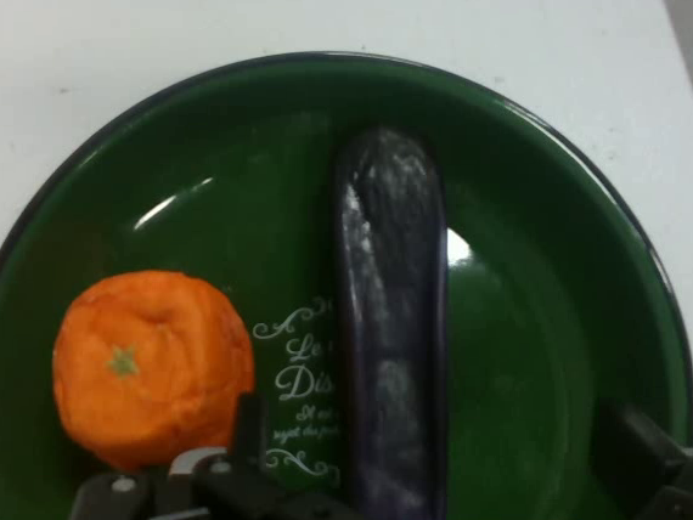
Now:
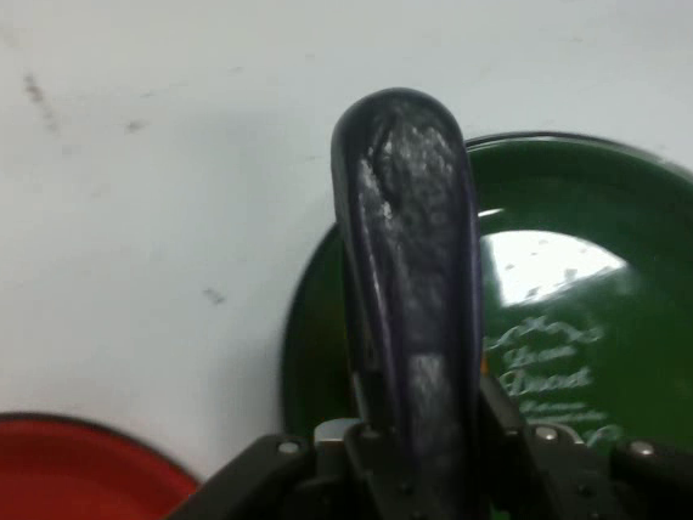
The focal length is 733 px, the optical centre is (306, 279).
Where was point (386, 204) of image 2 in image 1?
moved
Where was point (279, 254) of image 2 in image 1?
[3, 213]
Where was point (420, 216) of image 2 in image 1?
moved
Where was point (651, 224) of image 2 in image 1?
[474, 175]
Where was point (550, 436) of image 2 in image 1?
on the gripper
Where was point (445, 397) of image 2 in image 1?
moved
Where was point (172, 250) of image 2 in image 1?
out of view
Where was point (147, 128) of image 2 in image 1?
out of view
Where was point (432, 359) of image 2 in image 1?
moved
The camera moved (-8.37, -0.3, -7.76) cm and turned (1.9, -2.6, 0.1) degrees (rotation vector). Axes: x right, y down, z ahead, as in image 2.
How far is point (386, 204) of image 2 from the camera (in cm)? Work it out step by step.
Same point in image 1: it moved, so can't triangulate
Estimated depth ≈ 17.2 cm
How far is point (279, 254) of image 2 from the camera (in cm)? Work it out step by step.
Same point in image 1: (3, 213)
Lens distortion: small
Without the rotation = (3, 213) rotated by (-1.9, 2.6, -0.1) degrees = (42, 239)
Disparity in x = 42 - 279 = -237 px
Pixels from centre = 42 - 306 = -264 px
Depth = (focal length * move right - pixels from centre * move ahead) / disparity = (733 * (-8.37) - (-264) * (-7.76)) / (-237) = (-6135.21 - 2048.64) / (-237) = -8183.85 / (-237) = 34.5 cm
